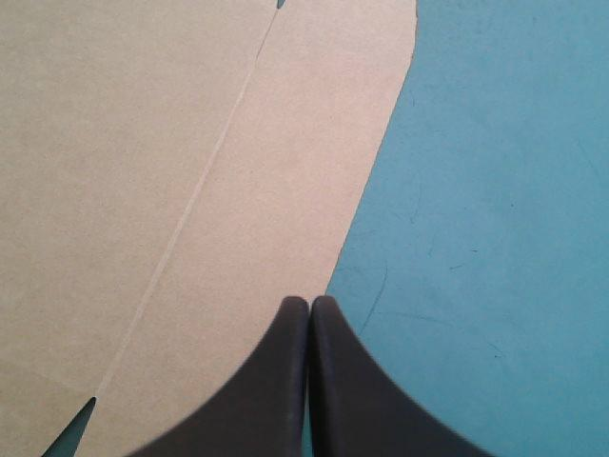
Using depth, how far is the spot at pixel [369, 231] from the spot at pixel [30, 416]?
A. 3.4 centimetres B. 11.8 centimetres C. 6.4 centimetres D. 22.1 centimetres
=> D
How far is the spot at pixel [30, 416] from where the picture was taken?
A. 26.2 centimetres B. 37.2 centimetres
=> A
Measure how far the spot at pixel [476, 72] and the spot at pixel [456, 426] are from each other.
A. 33.7 centimetres B. 49.5 centimetres C. 15.6 centimetres D. 22.9 centimetres
=> D
Say the depth of the spot at pixel [476, 72].
A. 22.7 centimetres B. 33.0 centimetres C. 15.7 centimetres D. 47.9 centimetres
=> B
how far the spot at pixel [372, 304] from the spot at pixel [418, 63]
A. 17.0 centimetres B. 28.4 centimetres
=> A
